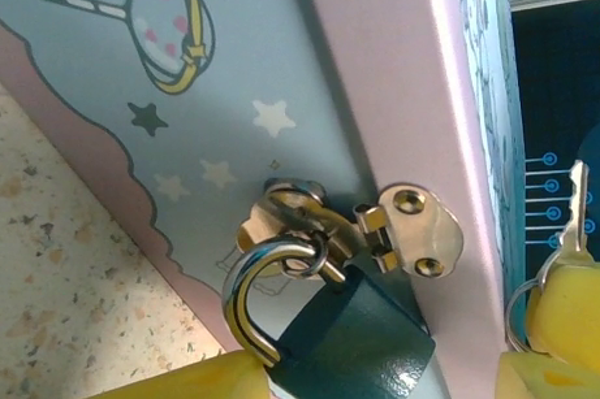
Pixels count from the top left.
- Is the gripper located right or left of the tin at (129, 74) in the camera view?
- Right
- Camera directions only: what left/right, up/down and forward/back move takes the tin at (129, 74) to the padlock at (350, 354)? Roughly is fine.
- Right: 0.03 m, then down: 0.05 m, then forward: 0.01 m
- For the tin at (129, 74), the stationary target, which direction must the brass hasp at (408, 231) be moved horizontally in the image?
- Left
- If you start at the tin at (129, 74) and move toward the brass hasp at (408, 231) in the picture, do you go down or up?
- Down
